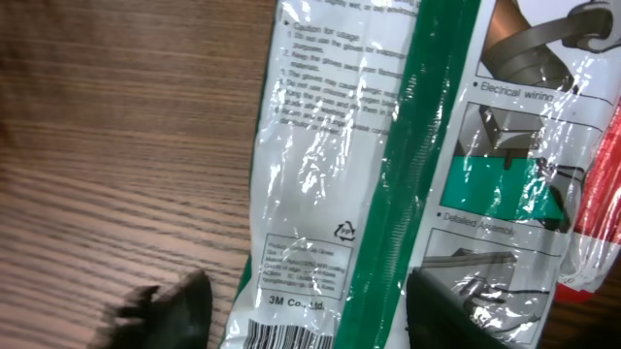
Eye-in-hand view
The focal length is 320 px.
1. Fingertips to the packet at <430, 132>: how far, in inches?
~2.7 inches.
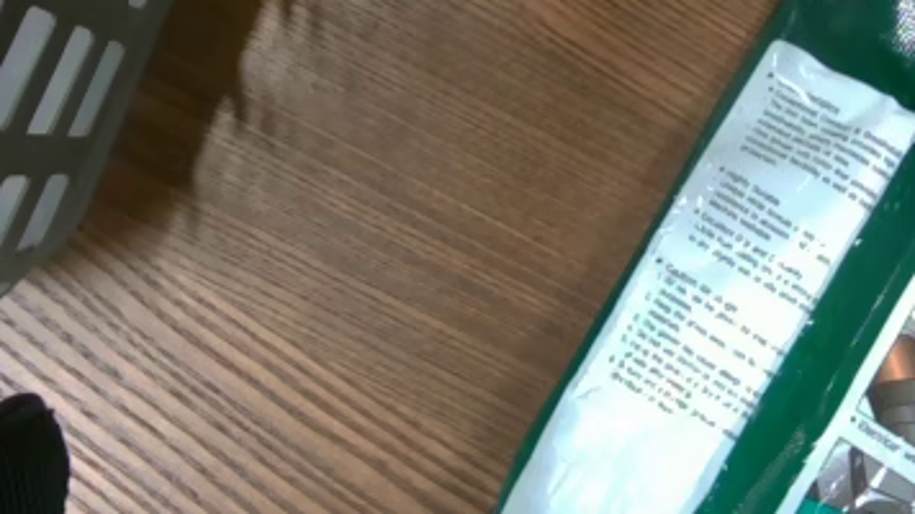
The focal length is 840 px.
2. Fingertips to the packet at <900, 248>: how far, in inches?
~7.6 inches.
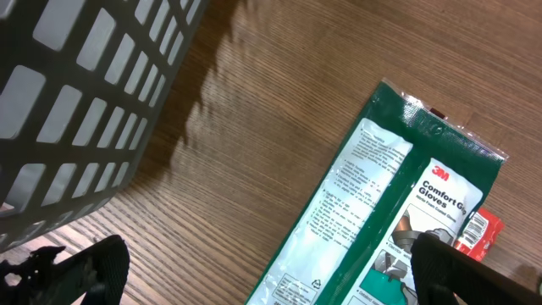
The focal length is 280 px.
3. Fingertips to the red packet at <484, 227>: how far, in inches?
~10.0 inches.
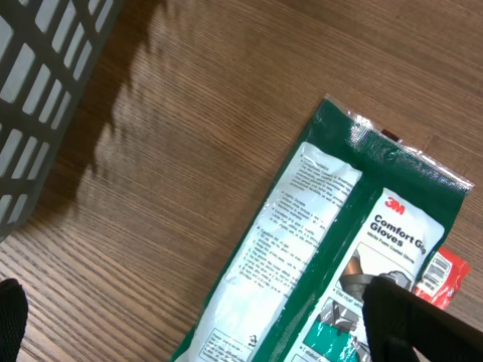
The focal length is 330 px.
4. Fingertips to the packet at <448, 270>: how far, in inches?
~10.1 inches.
